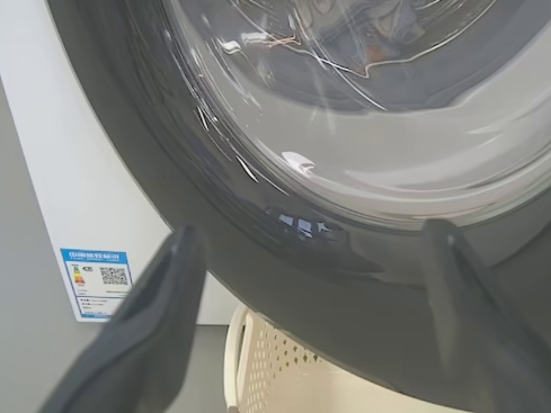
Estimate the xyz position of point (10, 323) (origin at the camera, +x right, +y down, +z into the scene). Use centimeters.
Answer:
(-29.3, 12.9, 66.2)

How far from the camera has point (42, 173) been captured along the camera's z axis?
50.9 cm

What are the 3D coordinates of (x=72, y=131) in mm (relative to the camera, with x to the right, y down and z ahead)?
(-169, -64, 474)

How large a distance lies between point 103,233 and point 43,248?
22.7 cm

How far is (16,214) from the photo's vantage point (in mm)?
781

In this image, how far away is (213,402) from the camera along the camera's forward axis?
0.59m

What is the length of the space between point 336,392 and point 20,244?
17.33 inches

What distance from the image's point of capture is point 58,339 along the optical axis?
0.65m

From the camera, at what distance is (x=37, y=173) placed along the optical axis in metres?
0.51

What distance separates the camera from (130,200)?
52.3 centimetres

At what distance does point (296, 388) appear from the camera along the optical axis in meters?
0.59

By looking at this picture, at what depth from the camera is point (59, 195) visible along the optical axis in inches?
20.65

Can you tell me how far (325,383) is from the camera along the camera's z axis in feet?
1.97

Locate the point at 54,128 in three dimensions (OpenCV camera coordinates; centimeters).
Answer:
(-18.4, -6.5, 47.5)
